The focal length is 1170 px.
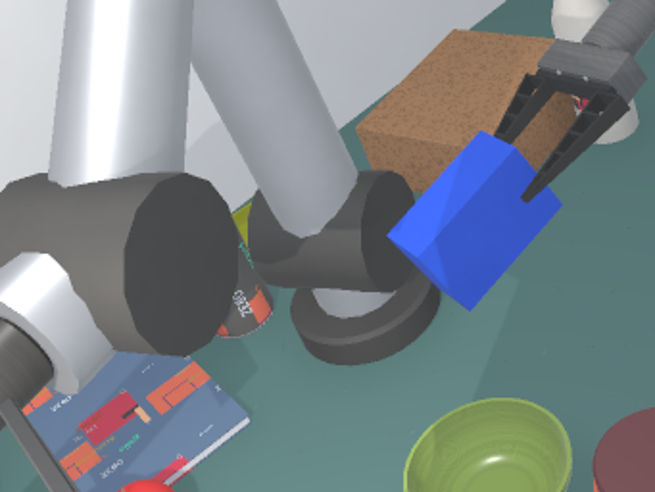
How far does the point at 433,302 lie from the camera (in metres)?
1.065

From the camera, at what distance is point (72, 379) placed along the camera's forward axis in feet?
2.212

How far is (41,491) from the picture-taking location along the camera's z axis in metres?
1.087

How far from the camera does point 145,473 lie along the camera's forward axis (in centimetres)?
104.1

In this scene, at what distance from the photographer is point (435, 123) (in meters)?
1.171
